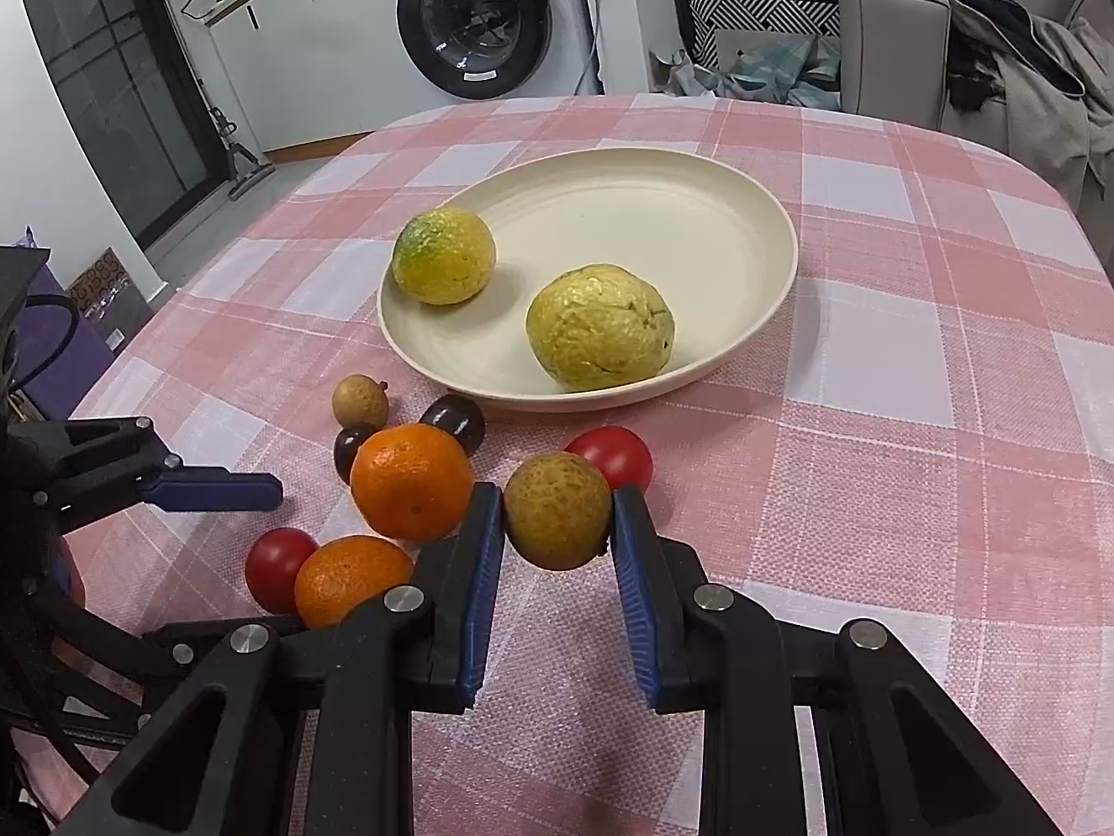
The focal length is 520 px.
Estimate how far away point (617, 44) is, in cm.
110.7
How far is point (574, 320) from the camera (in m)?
0.17
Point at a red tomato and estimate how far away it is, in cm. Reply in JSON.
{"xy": [280, 551], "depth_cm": 14.8}
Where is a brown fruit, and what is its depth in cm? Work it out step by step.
Position in the image: (556, 498)
Edge pixels: (554, 453), (563, 570)
Size in pixels = sqrt((563 - 554)^2 + (570 - 453)^2) = 117 px
True size ≈ 2.7 cm
Distance from the camera = focal length * true size / size in pixels = 520 * 2.7 / 117 = 12.0 cm
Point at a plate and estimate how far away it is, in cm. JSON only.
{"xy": [682, 220], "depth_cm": 26.0}
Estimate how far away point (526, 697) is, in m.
0.13
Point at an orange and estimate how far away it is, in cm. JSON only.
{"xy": [351, 570], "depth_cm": 13.4}
